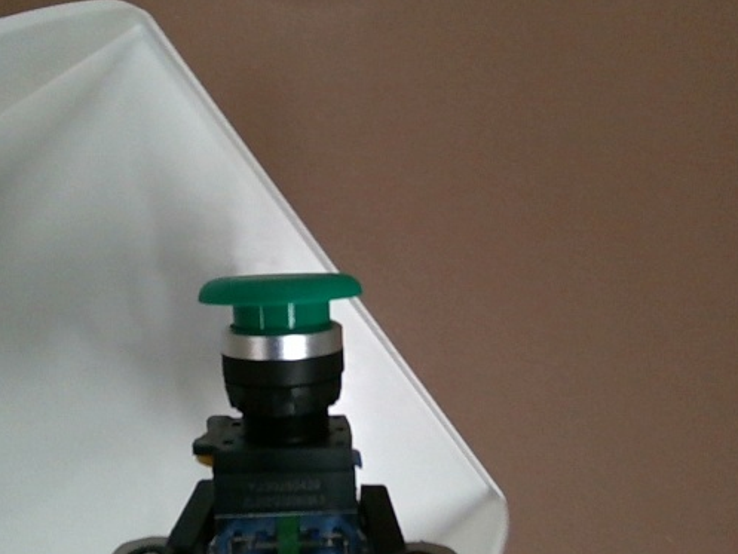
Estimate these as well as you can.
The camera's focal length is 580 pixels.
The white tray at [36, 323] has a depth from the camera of 0.21 metres.
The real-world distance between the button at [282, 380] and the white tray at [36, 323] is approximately 0.14 metres.
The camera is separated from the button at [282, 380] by 0.13 metres.
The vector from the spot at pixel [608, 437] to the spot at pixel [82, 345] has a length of 0.30 metres.
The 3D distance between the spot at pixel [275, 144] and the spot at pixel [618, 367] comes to 0.24 metres.
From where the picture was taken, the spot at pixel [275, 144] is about 0.31 metres away.
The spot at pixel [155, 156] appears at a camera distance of 0.23 metres.
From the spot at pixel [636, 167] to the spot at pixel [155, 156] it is 0.28 metres.
